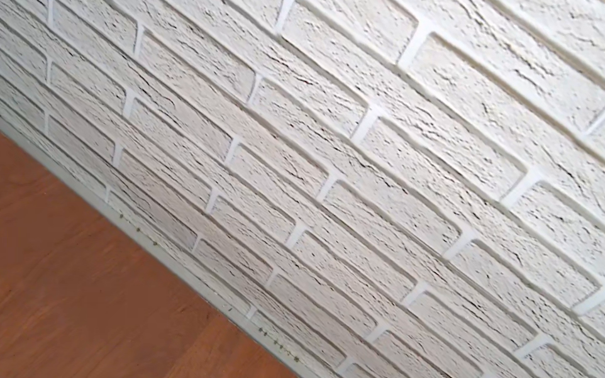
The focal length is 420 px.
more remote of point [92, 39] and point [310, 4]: point [92, 39]
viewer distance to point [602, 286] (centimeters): 44.0
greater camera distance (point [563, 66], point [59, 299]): point [59, 299]
